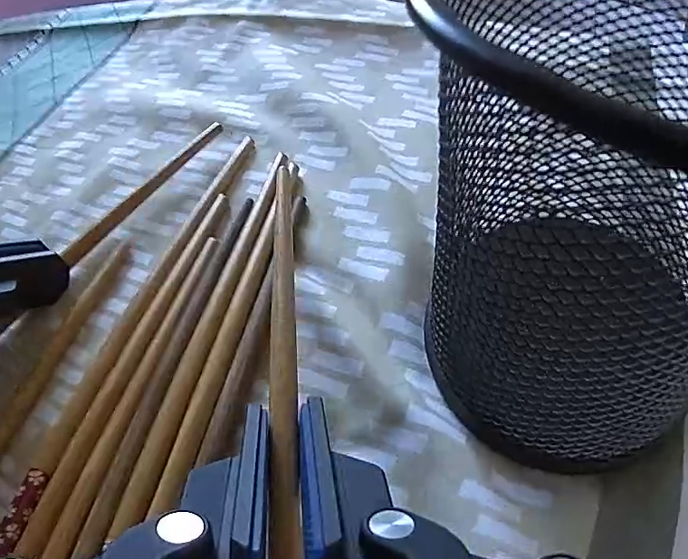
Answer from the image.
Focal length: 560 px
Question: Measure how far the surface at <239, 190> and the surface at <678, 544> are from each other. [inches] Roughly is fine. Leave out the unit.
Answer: 7

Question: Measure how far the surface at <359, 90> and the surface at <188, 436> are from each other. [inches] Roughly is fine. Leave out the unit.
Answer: 6

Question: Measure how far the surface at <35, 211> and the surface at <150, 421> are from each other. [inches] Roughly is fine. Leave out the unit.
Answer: 5

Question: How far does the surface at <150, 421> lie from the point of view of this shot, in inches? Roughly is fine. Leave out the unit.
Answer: 5

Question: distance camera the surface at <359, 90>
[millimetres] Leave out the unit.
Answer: 230

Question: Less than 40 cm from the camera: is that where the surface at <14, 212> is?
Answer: Yes

